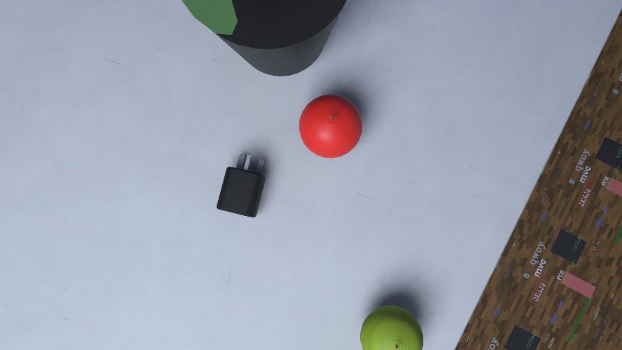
1. The spot at pixel (378, 344) and the spot at pixel (242, 161): which of them is farther from the lens? Answer in a sentence.
The spot at pixel (242, 161) sits farther back.
2. How much distance separates the camera from the plug at (242, 188)? A rough figure will do. Tell me briefly.
Somewhere near 45 cm.
3. Let me know the depth of the spot at pixel (9, 269). A rough figure will do. Tell me briefly.
Around 47 cm.
4. Can you measure the plug at (242, 188) to the spot at pixel (250, 209)? A rough figure will do. Tell me briefly.
Just about 2 cm.
